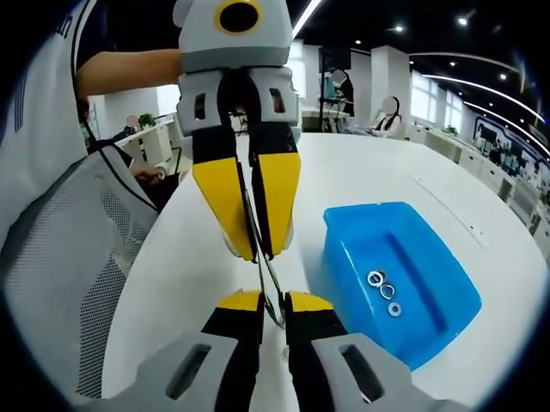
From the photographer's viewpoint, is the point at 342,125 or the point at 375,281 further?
the point at 342,125

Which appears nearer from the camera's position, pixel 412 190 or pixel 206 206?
pixel 206 206

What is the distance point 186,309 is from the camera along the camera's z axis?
0.142m

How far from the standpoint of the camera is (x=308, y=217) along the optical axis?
25.8 cm

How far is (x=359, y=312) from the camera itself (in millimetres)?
115

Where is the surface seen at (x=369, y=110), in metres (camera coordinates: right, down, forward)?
(2.379, -2.554, 3.675)

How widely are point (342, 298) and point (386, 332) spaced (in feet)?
0.191

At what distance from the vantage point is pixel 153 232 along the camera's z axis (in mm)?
234

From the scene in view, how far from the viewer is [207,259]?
0.197 meters

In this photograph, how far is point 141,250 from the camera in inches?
7.93

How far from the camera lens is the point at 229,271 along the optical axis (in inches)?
7.23

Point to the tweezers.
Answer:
(262, 257)

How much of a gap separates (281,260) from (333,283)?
62mm

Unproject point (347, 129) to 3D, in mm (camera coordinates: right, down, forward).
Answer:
(894, -1023, 2002)

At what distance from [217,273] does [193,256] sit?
43 mm

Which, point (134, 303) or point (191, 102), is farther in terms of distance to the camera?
point (134, 303)

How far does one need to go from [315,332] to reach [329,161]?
43.7 cm

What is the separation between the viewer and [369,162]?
44.8 cm
